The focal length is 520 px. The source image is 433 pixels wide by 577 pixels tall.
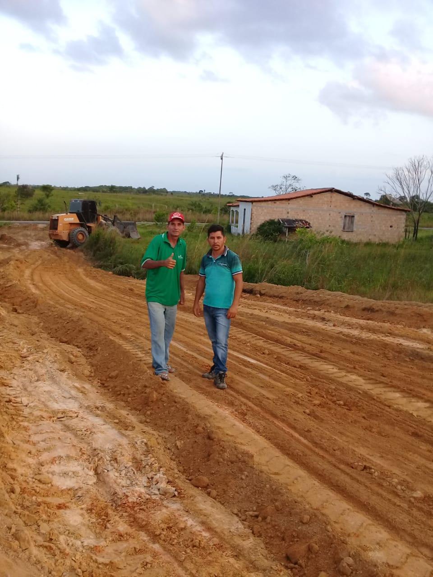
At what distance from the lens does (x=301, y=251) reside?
15680 mm

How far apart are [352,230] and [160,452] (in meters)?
29.9

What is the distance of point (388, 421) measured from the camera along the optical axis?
5258 mm

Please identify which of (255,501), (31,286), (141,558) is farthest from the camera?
(31,286)

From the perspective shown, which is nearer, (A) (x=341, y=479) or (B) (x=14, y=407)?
(A) (x=341, y=479)

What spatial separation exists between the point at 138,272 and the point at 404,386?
454 inches

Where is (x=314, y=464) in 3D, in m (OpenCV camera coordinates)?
(0.80, 1.44, 4.29)

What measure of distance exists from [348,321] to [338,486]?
5.81 meters

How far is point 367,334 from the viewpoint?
8555 mm

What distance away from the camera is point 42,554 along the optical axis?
295 cm

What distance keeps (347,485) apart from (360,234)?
3027 cm

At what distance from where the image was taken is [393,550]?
3.27 m

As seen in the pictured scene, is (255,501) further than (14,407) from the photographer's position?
No

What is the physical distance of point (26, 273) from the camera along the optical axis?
15.7 meters

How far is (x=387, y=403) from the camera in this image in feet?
18.7

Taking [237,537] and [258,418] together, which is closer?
[237,537]

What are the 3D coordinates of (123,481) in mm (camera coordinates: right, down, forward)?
(-717, 1483, 4031)

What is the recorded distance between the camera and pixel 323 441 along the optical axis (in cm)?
470

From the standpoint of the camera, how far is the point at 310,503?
3.72 metres

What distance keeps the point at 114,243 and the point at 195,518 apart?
16.5 meters

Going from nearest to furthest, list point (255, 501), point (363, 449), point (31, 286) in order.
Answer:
point (255, 501) → point (363, 449) → point (31, 286)

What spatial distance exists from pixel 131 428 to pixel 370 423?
7.67ft

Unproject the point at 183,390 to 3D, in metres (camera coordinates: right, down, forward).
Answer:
(-0.37, 1.13, 5.79)
